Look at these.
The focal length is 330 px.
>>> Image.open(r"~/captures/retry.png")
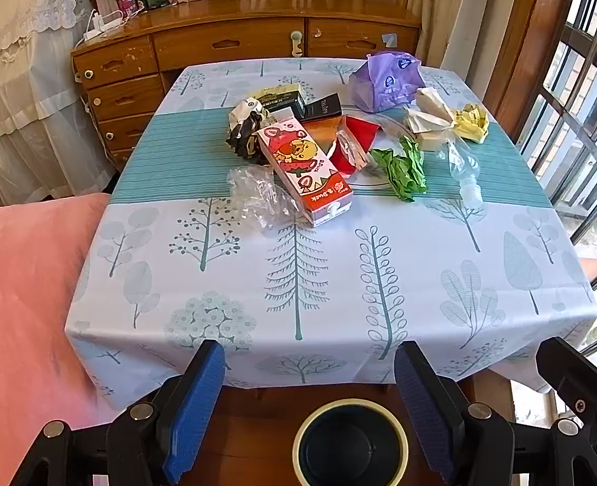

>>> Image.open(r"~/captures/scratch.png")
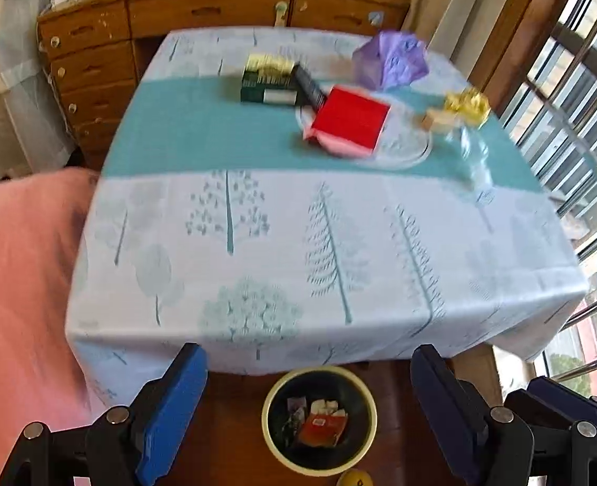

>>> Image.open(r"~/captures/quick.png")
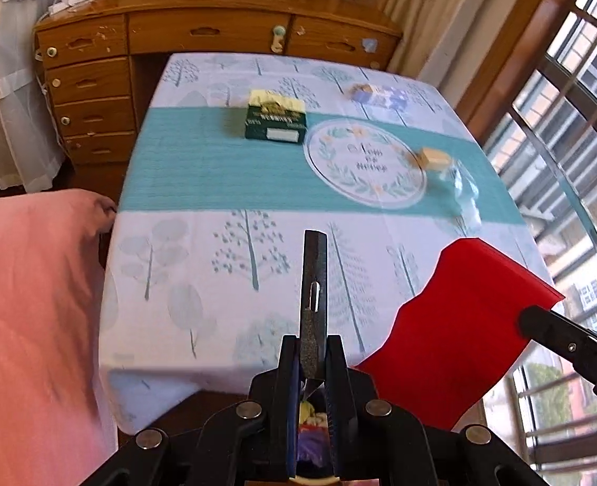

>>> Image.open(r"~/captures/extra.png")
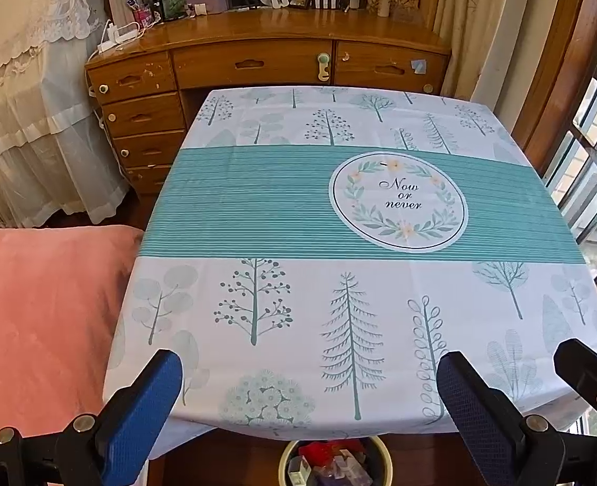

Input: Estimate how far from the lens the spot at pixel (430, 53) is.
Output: Approximately 761 mm.
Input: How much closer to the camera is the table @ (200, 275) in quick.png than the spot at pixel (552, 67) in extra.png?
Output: 161 mm.
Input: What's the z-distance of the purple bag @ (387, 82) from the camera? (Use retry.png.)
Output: Approximately 460 mm.
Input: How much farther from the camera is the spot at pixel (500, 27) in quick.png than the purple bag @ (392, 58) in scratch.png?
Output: 133 mm.
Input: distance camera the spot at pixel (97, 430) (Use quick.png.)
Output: Approximately 364 mm.
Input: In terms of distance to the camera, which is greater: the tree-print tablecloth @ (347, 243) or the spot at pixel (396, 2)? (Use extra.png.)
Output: The spot at pixel (396, 2).
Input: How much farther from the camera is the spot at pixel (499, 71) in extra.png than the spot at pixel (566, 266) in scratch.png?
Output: 305 mm.
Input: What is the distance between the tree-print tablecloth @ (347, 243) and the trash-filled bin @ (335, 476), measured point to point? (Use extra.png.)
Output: Approximately 589 mm.
